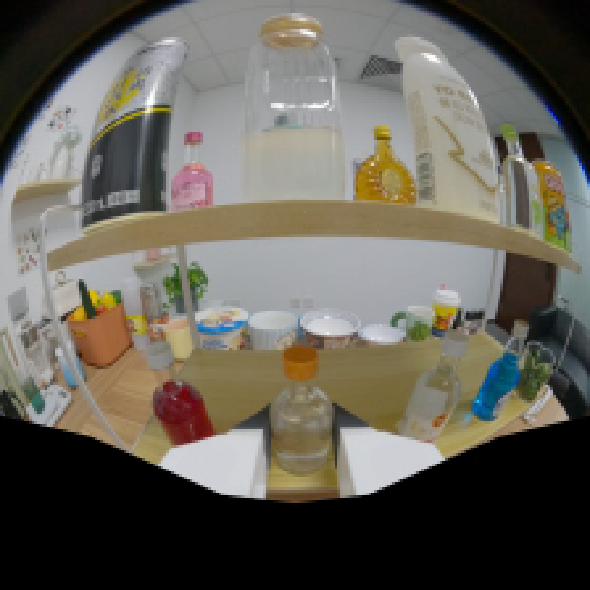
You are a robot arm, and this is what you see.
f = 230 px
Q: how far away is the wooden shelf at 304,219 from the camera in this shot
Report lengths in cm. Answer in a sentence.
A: The distance from the camera to the wooden shelf at 304,219 comes out to 6.6 cm.
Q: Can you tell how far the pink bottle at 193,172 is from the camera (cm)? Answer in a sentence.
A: In camera coordinates, the pink bottle at 193,172 has a depth of 17.4 cm.
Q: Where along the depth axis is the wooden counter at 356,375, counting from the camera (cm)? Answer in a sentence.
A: By my estimate, the wooden counter at 356,375 is 24.6 cm from the camera.
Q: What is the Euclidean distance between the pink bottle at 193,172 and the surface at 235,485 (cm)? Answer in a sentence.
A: The vector from the pink bottle at 193,172 to the surface at 235,485 has a length of 22.6 cm.
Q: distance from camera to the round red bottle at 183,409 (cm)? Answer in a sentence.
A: By my estimate, the round red bottle at 183,409 is 12.0 cm from the camera.
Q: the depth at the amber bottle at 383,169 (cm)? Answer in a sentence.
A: The estimated depth of the amber bottle at 383,169 from the camera is 17.5 cm.
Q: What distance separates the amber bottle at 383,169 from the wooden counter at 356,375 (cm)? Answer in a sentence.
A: As the crow flies, the amber bottle at 383,169 to the wooden counter at 356,375 is 21.7 cm.
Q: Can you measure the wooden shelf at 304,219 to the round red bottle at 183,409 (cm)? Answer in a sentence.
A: The real-world distance between the wooden shelf at 304,219 and the round red bottle at 183,409 is approximately 13.1 cm.
